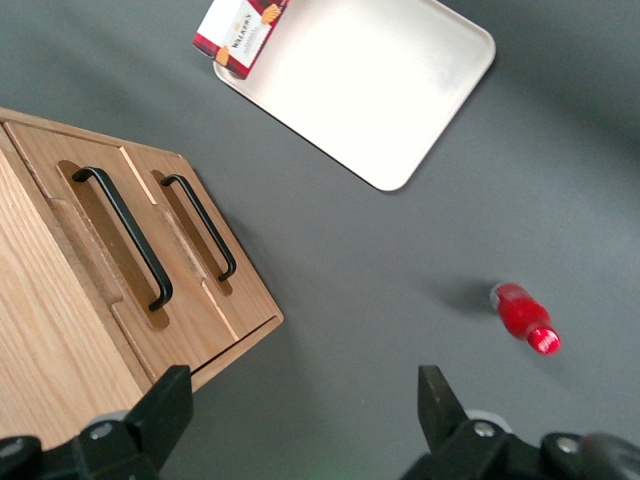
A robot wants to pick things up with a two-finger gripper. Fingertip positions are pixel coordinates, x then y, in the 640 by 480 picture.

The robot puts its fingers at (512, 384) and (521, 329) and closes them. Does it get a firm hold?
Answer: No

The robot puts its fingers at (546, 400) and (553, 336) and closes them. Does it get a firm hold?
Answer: No

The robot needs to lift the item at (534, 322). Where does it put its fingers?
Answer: [[515, 342], [553, 314]]

